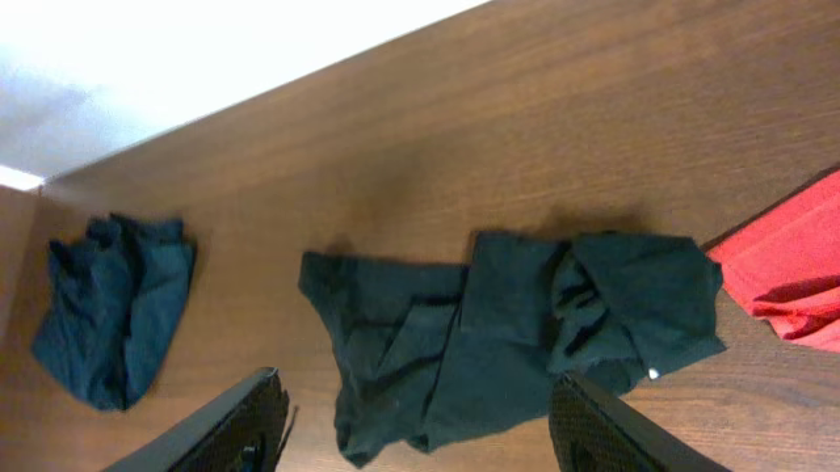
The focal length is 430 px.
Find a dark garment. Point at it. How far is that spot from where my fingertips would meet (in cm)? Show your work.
Where the fingertips would meet: at (415, 391), depth ≈ 9.5 cm
Dark garment: at (460, 336), depth ≈ 36.8 cm
Ahead = object depth - fingertip depth = 36.8 - 9.5 = 27.3 cm
Right of the fingertips ≈ 3.8 cm
Down from the fingertips ≈ 5.3 cm
Distance = √(ahead² + right² + down²) = √(27.3² + 3.8² + 5.3²) = 28.1 cm
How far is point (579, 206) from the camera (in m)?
0.37
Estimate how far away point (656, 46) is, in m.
0.38
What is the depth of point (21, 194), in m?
0.87
